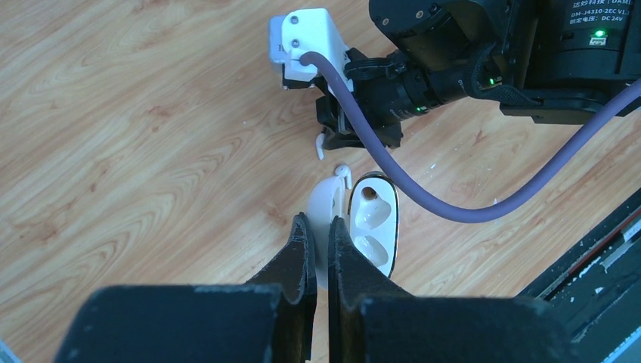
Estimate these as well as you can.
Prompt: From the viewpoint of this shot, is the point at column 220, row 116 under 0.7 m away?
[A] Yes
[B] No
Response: A

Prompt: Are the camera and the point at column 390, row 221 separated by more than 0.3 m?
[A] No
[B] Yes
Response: A

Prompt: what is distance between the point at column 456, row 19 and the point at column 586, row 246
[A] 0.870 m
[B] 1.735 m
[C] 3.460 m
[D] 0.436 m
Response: D

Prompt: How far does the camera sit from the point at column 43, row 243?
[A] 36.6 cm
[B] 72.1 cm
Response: A

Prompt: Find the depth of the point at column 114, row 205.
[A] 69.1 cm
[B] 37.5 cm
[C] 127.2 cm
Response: B

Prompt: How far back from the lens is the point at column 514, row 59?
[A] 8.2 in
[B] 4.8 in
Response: A

